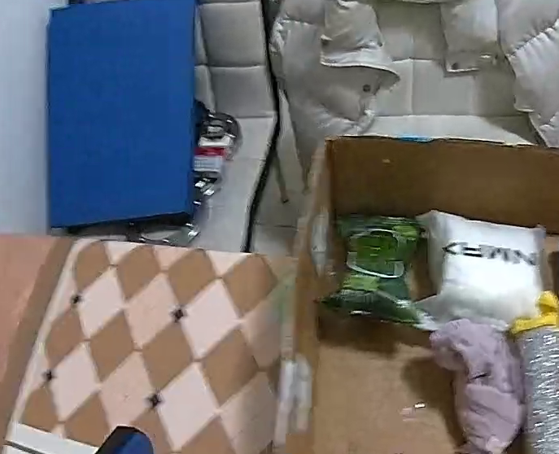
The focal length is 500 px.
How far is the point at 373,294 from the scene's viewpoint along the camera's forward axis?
361 millimetres

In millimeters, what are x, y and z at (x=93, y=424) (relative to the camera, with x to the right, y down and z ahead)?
(-167, 165, 390)

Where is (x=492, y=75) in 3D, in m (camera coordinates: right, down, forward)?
(0.398, -0.302, 0.871)

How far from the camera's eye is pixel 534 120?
86.4 cm

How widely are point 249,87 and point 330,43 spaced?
213mm

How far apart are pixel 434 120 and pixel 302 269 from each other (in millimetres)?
721

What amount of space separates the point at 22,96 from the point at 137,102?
22.1cm

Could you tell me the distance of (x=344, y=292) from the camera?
367mm

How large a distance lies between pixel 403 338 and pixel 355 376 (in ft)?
0.165

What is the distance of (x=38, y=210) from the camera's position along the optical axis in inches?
34.94

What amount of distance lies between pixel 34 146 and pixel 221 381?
680 mm

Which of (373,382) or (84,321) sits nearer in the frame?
(373,382)

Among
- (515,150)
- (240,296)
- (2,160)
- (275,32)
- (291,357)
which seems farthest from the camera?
(275,32)

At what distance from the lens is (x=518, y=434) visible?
12.85 inches

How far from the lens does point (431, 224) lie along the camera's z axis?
40.1 centimetres

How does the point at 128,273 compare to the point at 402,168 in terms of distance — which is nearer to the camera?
the point at 402,168

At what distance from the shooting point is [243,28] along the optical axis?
0.891 meters

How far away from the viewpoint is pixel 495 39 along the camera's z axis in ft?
2.635

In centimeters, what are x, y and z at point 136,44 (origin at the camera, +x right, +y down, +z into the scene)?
(-26.4, -33.0, 83.8)

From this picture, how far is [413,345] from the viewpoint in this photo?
386 millimetres

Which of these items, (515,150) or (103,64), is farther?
(103,64)

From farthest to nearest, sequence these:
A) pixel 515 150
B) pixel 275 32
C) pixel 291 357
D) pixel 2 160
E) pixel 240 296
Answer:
1. pixel 275 32
2. pixel 2 160
3. pixel 240 296
4. pixel 515 150
5. pixel 291 357

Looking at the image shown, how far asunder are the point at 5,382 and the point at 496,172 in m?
0.492
